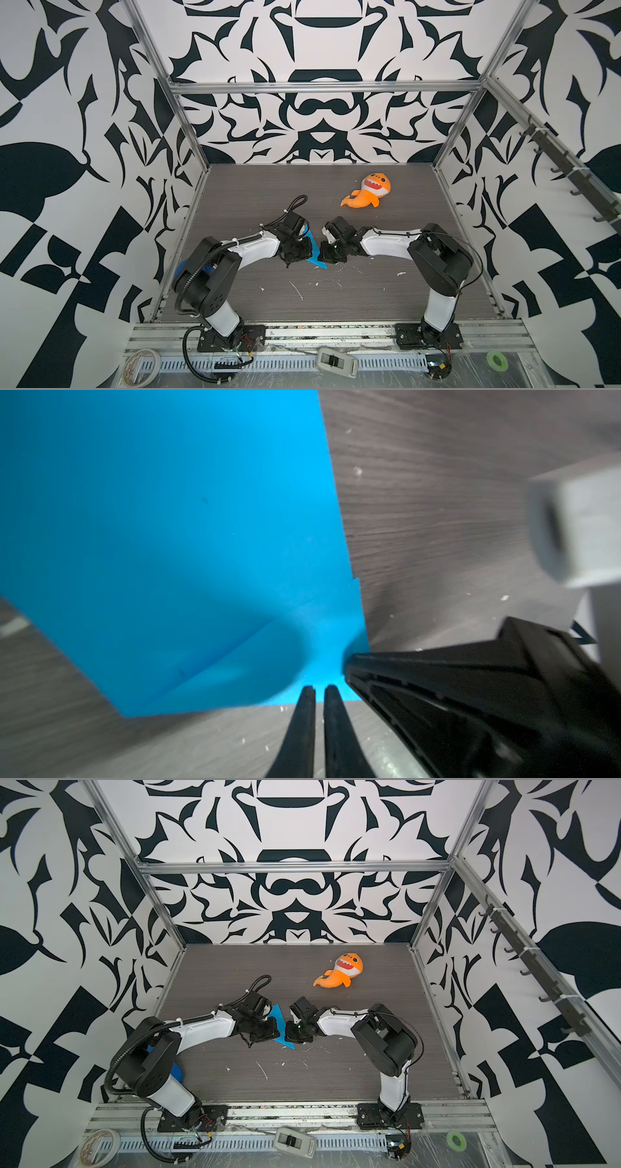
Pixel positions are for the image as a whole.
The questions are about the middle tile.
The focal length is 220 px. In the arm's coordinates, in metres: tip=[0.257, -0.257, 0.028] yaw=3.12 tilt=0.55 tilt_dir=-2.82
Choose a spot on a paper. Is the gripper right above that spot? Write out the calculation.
Paper: pixel (169, 541)
Where the gripper would land: (295, 671)
Error right in the picture ~ -0.043 m
Error up in the picture ~ 0.065 m
Picture right, in the arm's axes = (cos(yaw), sin(yaw)) = (cos(3.12), sin(3.12)) = (-1.000, 0.022)
Picture up, in the arm's axes = (-sin(yaw), cos(yaw)) = (-0.022, -1.000)
Move = error right * picture right + error up * picture up = -0.043 * (-1.000, 0.022) + 0.065 * (-0.022, -1.000) = (0.042, -0.066) m
Goal = tip + move = (0.257, -0.257) + (0.042, -0.066) = (0.299, -0.323) m
Length of the move = sqrt(0.042**2 + (-0.066)**2) = 0.078 m
Lined up (within 0.02 m)? 0.078 >= 0.02, so no
